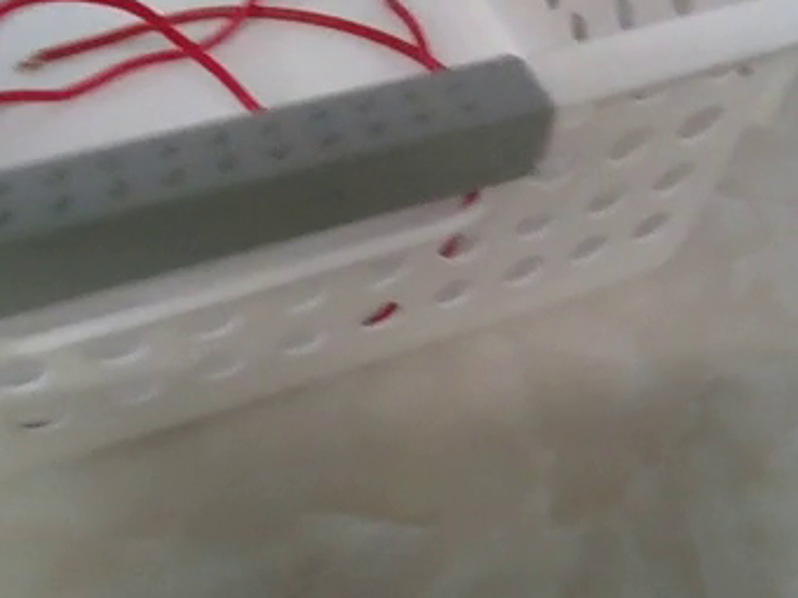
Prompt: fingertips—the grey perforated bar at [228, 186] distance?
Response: 4.5 centimetres

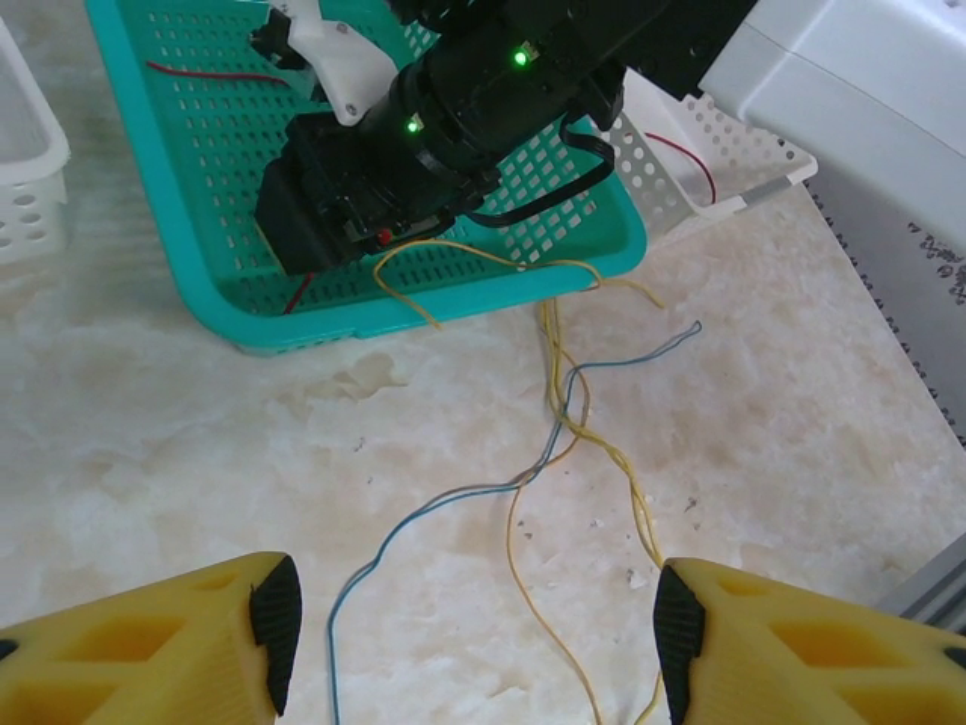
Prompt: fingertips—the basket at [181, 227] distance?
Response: 20.8 centimetres

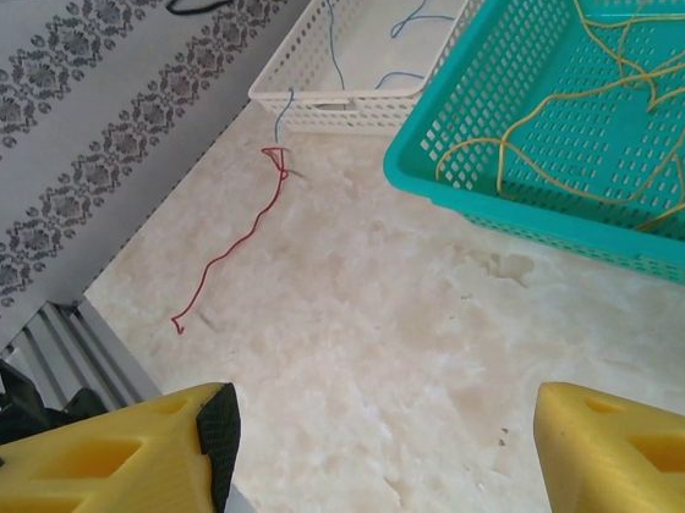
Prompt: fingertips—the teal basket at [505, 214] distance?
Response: 23.3 centimetres

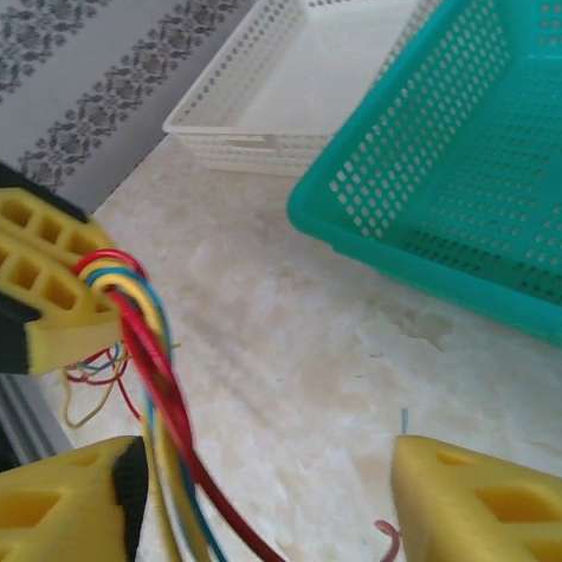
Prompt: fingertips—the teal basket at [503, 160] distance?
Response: 40.4 centimetres

